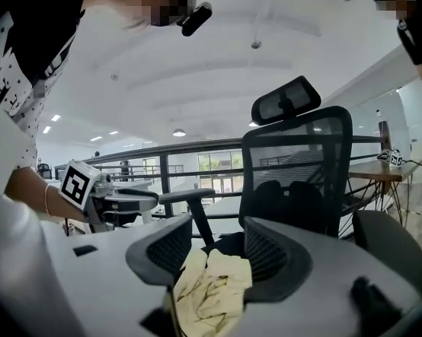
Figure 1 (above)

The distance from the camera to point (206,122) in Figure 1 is 21 feet.
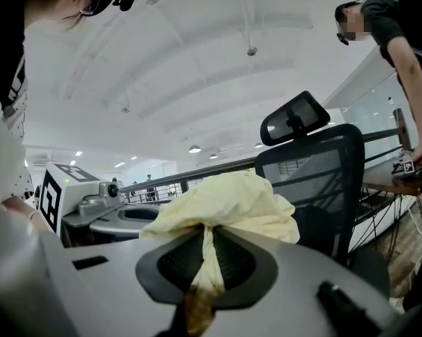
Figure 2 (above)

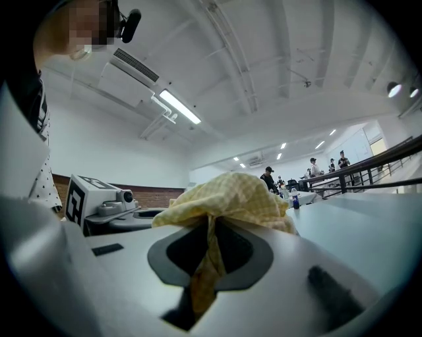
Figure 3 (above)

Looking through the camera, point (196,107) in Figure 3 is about 8 feet away.
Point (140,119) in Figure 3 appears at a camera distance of 7 feet.
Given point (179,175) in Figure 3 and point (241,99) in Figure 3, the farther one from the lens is point (179,175) in Figure 3.
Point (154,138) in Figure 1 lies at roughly 17 feet from the camera.
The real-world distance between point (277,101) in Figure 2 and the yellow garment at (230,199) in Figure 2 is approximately 19 feet.
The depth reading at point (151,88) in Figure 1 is 11 feet.
